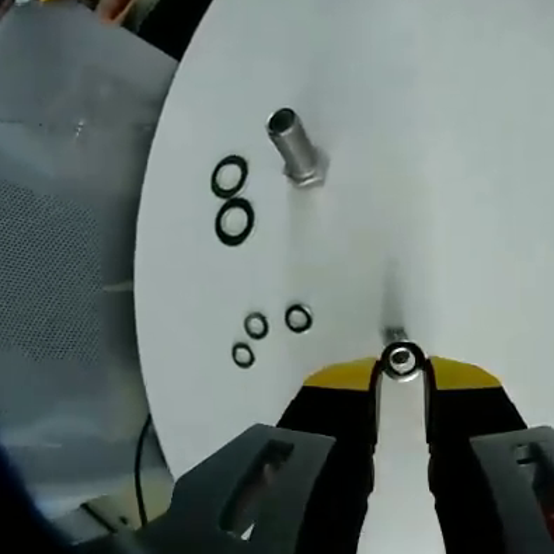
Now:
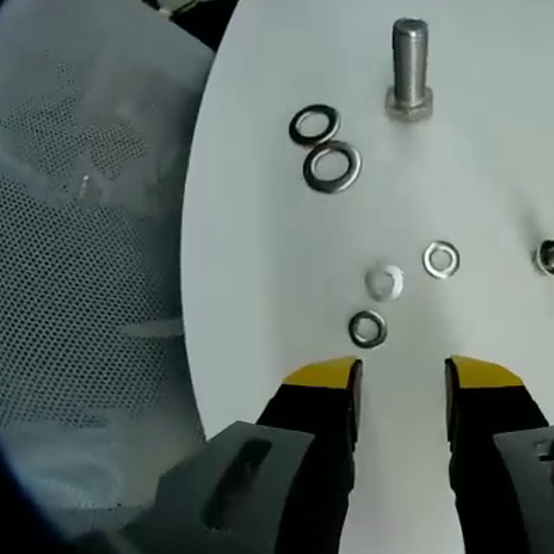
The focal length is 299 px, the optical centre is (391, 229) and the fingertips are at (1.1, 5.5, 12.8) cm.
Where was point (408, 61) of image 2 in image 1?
[287, 148]
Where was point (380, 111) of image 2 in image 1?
[282, 174]
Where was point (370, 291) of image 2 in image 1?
[248, 330]
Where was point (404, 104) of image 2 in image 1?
[296, 175]
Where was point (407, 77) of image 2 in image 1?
[292, 158]
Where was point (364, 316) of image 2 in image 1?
[242, 347]
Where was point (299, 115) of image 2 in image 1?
[220, 166]
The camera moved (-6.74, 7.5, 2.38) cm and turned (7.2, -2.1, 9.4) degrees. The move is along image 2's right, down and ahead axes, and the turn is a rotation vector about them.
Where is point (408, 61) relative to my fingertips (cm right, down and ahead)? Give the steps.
Match in image 1: (287, 148)
Lens distortion: too large to triangulate
Estimated depth ≈ 14.0 cm
Right of the camera ≈ 0.9 cm
Down from the camera ≈ -8.9 cm
Offset = (right, down, depth) - fingertips = (0.9, -8.9, 14.0) - (1.1, 5.5, 12.8) = (-0.2, -14.4, 1.2) cm
Between the fingers? no
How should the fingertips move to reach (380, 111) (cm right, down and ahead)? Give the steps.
Match in image 1: (282, 174)
Lens distortion: small
With the camera's turn undone = (282, 174) rotated by (-7.2, 2.1, -9.4) degrees = (291, 230)
Parallax in y = 230 - 111 = 119 px
Pixels from centre = 230 - 229 = 1 px
Depth = (focal length × move down - pixels from centre × move ahead) / parallax = (299 × 7.5 - 1 × 2.38) / 119 = (2242.5 - 2.38) / 119 = 2240.12 / 119 = 18.8 cm
Right of the camera ≈ -0.7 cm
Down from the camera ≈ -7.8 cm
Offset = (right, down, depth) - fingertips = (-0.7, -7.8, 18.8) - (1.1, 5.5, 12.8) = (-1.8, -13.3, 6.0) cm
Between the fingers? no
